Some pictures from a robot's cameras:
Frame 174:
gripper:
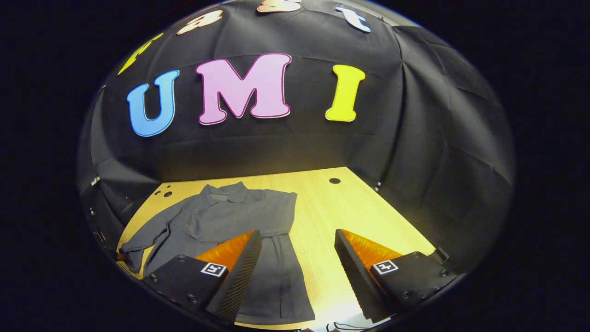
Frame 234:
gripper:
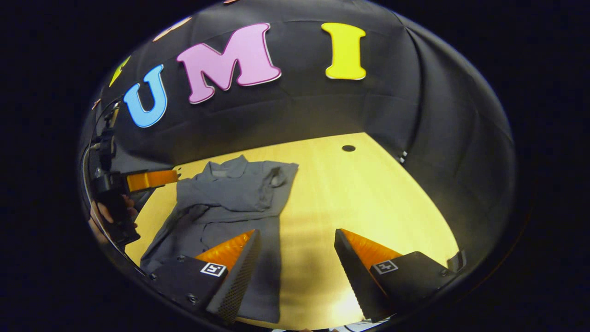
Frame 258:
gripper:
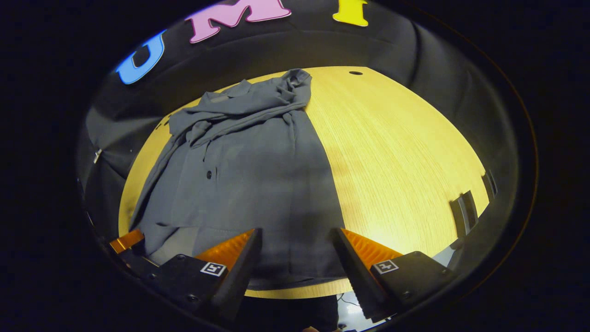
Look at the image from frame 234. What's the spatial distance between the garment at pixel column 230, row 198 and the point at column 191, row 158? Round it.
Around 52 cm, point to point.
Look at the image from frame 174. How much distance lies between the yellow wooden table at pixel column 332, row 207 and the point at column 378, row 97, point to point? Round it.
Around 66 cm.
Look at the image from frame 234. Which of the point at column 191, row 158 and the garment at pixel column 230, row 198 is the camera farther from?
My answer is the point at column 191, row 158.
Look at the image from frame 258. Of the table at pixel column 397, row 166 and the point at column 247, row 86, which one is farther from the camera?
The point at column 247, row 86 is the farther one.
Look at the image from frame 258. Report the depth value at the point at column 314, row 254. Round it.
I'd say 13 cm.
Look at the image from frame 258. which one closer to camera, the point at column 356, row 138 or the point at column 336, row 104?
The point at column 356, row 138, I think.
